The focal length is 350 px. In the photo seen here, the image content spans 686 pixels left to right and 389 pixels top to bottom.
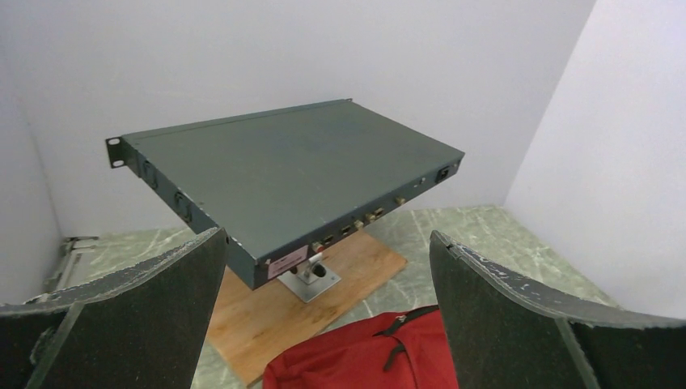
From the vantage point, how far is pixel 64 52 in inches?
22.63

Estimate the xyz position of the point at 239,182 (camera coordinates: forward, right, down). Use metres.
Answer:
(0.405, -0.119, -0.016)

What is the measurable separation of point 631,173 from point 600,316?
3.122 feet

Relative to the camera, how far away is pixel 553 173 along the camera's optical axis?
97.0 cm

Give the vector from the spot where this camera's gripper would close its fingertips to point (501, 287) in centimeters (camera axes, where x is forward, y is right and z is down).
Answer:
(-6.3, 4.5, 0.5)

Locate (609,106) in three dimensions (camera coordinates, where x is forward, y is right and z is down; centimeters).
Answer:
(82.4, 63.9, -21.5)

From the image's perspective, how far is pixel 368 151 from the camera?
542mm

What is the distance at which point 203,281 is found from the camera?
0.12 meters

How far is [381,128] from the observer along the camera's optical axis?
24.97 inches

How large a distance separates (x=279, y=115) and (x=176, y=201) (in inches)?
10.73

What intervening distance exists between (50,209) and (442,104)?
2.891ft

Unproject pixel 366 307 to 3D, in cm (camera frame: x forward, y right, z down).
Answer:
(68.1, 4.7, 21.6)

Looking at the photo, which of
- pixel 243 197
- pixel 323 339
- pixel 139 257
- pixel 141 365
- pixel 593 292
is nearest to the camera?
pixel 141 365

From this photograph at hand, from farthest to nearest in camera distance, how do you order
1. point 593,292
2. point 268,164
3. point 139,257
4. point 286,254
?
point 593,292 → point 139,257 → point 268,164 → point 286,254

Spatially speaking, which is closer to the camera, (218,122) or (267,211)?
(267,211)

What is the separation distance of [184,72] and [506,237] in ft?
2.94

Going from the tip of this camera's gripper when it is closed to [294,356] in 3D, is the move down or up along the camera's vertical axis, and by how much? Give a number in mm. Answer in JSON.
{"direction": "down", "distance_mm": 199}

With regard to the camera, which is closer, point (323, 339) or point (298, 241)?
point (298, 241)

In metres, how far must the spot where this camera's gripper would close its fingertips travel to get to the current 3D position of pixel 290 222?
0.21

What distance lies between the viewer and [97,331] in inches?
2.78

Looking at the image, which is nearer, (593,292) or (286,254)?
(286,254)

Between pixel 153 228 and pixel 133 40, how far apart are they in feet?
1.29

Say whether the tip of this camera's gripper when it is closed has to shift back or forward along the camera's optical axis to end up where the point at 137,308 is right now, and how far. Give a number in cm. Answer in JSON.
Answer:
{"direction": "back", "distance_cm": 6.5}

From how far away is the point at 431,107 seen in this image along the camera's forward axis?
86.0 cm

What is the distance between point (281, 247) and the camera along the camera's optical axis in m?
0.32

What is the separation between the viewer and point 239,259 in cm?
32.5

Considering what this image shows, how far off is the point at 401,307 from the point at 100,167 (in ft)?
2.17
